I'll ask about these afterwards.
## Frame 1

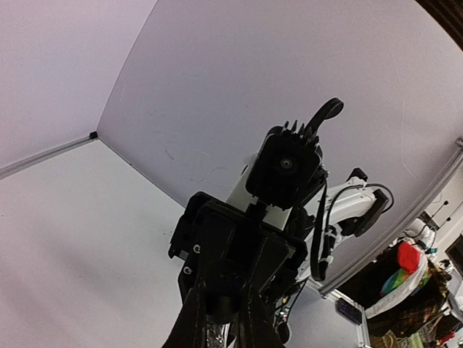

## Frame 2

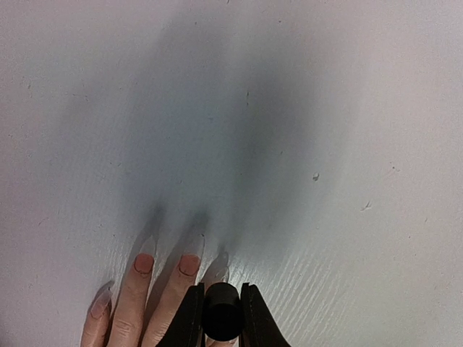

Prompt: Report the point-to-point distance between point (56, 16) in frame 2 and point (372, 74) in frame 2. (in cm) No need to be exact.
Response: Around 23 cm.

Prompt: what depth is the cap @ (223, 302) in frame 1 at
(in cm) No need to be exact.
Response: Around 8 cm.

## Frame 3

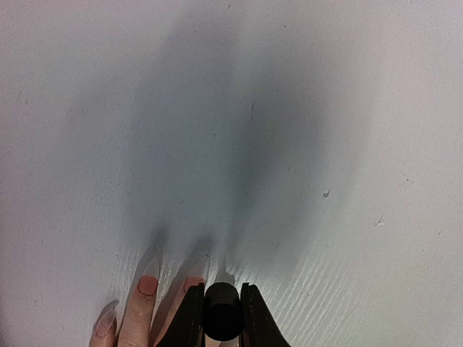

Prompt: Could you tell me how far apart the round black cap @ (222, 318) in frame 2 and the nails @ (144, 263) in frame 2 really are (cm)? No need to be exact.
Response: Around 7 cm.

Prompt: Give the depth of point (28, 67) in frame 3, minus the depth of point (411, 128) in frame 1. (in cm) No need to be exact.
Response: -46 cm.

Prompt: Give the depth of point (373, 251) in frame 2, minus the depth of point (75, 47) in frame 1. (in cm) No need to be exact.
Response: -34 cm.

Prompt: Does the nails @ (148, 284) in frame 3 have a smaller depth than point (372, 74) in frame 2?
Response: Yes.

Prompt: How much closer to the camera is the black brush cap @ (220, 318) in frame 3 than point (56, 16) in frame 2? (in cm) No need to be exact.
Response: 6 cm.

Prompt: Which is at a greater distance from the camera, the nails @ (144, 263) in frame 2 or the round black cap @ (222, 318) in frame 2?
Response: The nails.

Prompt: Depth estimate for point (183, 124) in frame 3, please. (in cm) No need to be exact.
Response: Around 13 cm.

